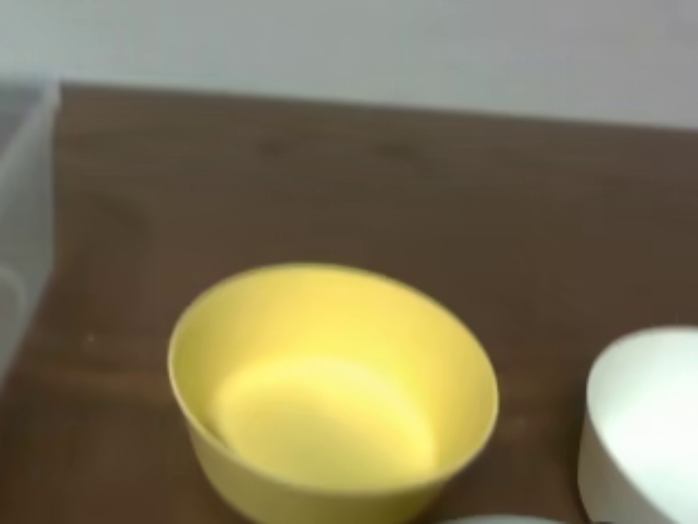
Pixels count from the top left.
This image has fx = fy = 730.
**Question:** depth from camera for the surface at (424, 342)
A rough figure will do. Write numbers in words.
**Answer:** Twelve inches

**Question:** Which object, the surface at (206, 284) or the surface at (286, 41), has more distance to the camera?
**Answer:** The surface at (286, 41)

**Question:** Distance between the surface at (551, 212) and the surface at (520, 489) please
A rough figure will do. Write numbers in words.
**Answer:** Nine inches

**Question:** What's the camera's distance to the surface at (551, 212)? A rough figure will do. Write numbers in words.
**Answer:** Nineteen inches

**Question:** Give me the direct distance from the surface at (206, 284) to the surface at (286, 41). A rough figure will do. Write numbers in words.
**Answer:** Ten inches

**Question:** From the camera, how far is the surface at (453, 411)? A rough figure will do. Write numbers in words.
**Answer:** Eleven inches

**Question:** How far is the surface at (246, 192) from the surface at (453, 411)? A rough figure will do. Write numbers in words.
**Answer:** Nine inches

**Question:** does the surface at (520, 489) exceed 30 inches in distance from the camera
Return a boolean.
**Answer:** False

